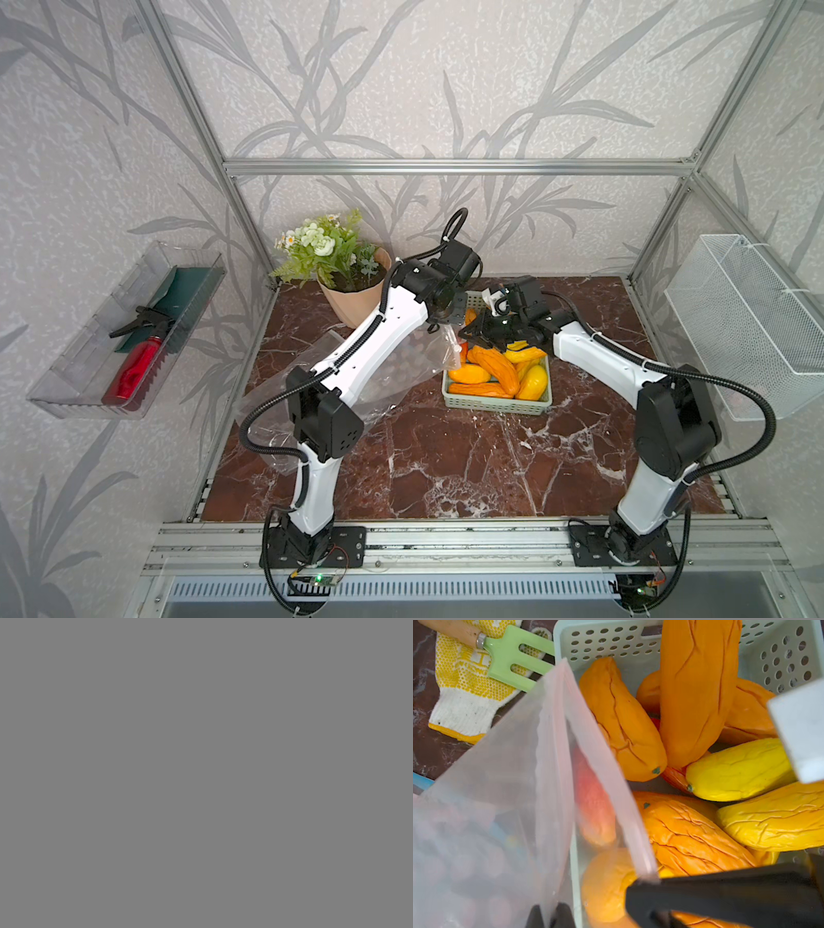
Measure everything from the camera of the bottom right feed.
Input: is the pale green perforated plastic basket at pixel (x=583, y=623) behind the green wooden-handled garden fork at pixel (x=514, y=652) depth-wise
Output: no
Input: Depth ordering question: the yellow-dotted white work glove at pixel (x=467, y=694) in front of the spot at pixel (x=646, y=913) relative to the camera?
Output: no
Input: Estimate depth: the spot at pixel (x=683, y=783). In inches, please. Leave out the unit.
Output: 12.1
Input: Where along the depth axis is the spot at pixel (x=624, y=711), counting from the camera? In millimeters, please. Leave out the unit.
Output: 252
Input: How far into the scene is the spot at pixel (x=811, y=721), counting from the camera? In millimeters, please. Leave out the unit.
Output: 111
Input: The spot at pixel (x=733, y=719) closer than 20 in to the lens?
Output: yes
